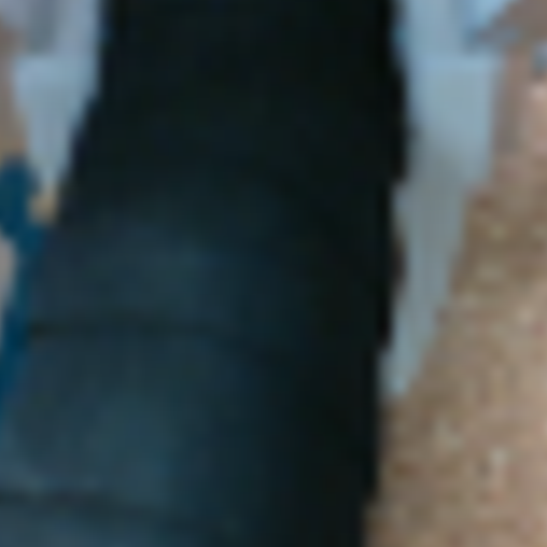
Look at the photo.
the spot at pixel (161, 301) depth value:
127mm
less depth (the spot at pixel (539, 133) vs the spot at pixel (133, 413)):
the spot at pixel (133, 413)
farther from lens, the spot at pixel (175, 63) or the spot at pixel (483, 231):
the spot at pixel (483, 231)
